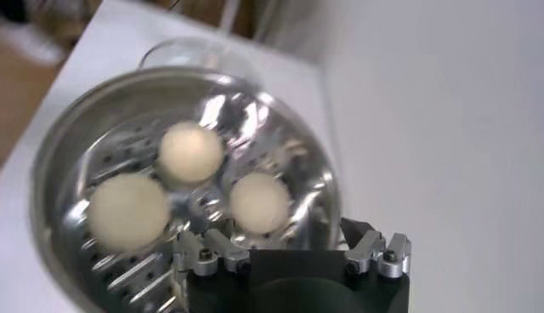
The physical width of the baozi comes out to 7.4 centimetres.
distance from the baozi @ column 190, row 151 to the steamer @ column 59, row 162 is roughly 12.3 centimetres
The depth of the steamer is 25.6 centimetres.
